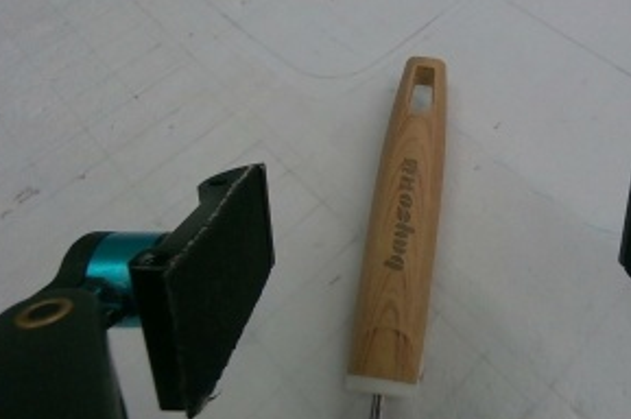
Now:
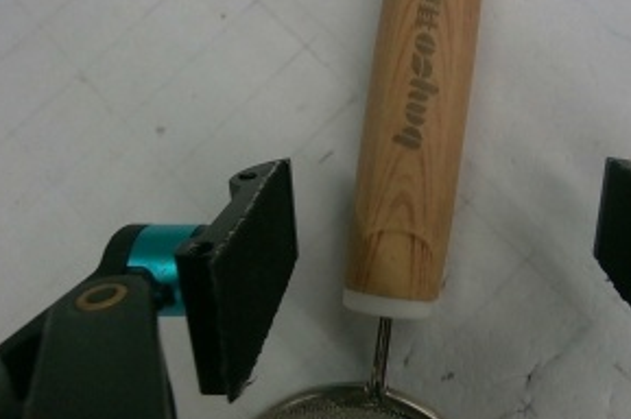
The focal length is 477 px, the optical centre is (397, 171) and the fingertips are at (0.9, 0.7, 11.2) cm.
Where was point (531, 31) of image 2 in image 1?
[480, 191]
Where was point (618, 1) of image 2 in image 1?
[538, 171]
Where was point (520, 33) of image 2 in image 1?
[473, 193]
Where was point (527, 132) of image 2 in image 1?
[479, 261]
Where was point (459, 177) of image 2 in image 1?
[430, 292]
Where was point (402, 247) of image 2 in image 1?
[390, 340]
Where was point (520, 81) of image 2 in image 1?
[474, 226]
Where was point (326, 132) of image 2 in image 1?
[335, 262]
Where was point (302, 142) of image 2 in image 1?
[317, 270]
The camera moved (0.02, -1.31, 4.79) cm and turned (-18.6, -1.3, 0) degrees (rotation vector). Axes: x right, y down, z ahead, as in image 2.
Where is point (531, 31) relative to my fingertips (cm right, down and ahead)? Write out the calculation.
In image 1: (480, 191)
Lens distortion: small
Corrected for the turn = (480, 191) rotated by (18.6, 1.3, 0) degrees = (495, 32)
Shift in x = 495 - 531 = -36 px
Pixels from centre = 495 - 397 = 98 px
Depth = (focal length * move right - pixels from centre * move ahead) / shift = (477 * 0.02 - 98 * 4.79) / (-36) = (9.54 - 469.42) / (-36) = -459.88 / (-36) = 12.8 cm
Right of the camera = (x - centre x) * depth / focal length = (531 - 397) * 12.8 / 477 = 3.6 cm
Down from the camera = (y - centre y) * depth / focal length = (31 - 171) * 12.8 / 477 = -3.8 cm
From the fingertips = (right, down, depth) - fingertips = (3.6, -3.8, 12.8) - (0.9, 0.7, 11.2) = (2.7, -4.5, 1.6) cm
Between the fingers? no
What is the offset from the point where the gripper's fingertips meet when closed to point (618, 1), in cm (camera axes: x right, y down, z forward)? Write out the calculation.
In image 1: (538, 171)
Lens distortion: small
Corrected for the turn = (538, 171) rotated by (18.6, 1.3, 0) degrees = (558, 10)
Shift in x = 558 - 618 = -60 px
Pixels from centre = 558 - 397 = 161 px
Depth = (focal length * move right - pixels from centre * move ahead) / shift = (477 * 0.02 - 161 * 4.79) / (-60) = (9.54 - 771.19) / (-60) = -761.65 / (-60) = 12.7 cm
Right of the camera = (x - centre x) * depth / focal length = (618 - 397) * 12.7 / 477 = 5.9 cm
Down from the camera = (y - centre y) * depth / focal length = (1 - 171) * 12.7 / 477 = -4.5 cm
From the fingertips = (right, down, depth) - fingertips = (5.9, -4.5, 12.7) - (0.9, 0.7, 11.2) = (5.0, -5.2, 1.5) cm
Between the fingers? no
